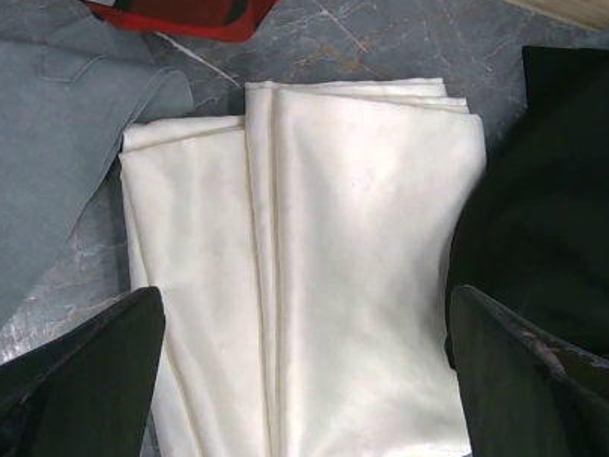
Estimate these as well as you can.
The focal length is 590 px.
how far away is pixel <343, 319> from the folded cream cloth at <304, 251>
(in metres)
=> ~0.047m
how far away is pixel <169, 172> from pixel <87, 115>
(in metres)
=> ~0.050m
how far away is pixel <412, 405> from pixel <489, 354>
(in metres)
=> ~0.261m
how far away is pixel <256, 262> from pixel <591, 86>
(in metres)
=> ~0.249m
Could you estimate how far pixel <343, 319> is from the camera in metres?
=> Maybe 0.346m.
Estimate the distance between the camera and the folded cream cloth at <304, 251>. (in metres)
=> Depth: 0.336m.
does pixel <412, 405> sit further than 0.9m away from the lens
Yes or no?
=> no
